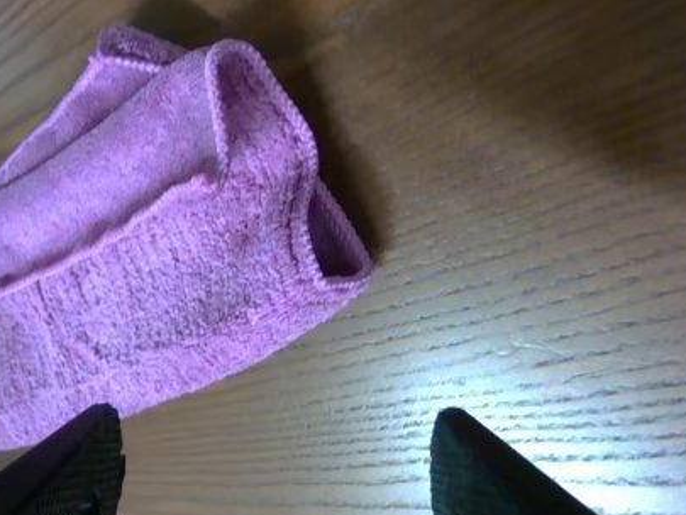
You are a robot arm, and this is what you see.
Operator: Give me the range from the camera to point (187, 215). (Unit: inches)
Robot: roughly 7.4 inches
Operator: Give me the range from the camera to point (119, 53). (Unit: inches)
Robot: roughly 6.7 inches
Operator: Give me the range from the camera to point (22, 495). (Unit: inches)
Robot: roughly 2.3 inches
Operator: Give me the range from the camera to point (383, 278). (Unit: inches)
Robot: roughly 7.0 inches
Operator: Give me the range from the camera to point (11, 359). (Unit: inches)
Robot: roughly 9.6 inches
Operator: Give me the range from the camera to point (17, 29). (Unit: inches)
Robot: roughly 8.8 inches
